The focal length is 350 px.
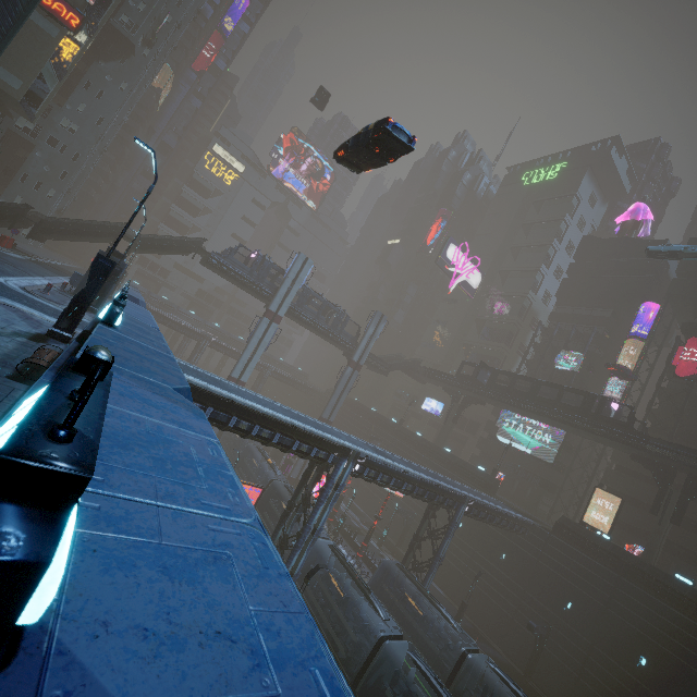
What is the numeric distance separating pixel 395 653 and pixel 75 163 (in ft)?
210

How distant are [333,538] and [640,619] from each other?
86.1ft

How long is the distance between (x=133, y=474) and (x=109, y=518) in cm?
43

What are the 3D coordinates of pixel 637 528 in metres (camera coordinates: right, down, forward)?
(32.59, 20.32, 39.28)

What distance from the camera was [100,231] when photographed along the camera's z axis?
33438 millimetres

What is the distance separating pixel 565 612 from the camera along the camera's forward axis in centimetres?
3150

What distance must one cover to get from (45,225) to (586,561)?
190 feet

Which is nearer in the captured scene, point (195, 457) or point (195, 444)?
point (195, 457)

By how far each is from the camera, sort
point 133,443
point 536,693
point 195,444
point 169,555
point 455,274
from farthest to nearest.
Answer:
point 455,274 → point 536,693 → point 195,444 → point 133,443 → point 169,555

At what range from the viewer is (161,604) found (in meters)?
1.12

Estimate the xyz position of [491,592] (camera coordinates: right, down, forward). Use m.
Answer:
(14.87, 25.39, 36.19)

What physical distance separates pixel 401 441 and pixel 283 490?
87.7ft

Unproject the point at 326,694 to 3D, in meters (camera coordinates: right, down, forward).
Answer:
(-0.07, 1.10, 1.11)

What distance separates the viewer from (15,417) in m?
1.28

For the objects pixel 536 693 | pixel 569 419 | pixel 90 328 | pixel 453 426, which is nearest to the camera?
pixel 90 328

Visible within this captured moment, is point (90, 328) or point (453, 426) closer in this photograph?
point (90, 328)

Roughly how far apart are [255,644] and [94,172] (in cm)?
9293

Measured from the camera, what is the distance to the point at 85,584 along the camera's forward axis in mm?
1049

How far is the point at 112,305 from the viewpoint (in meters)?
5.62

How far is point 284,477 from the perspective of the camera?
4966 cm

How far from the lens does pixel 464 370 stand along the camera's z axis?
231 feet

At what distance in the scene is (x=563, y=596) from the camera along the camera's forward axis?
105 feet
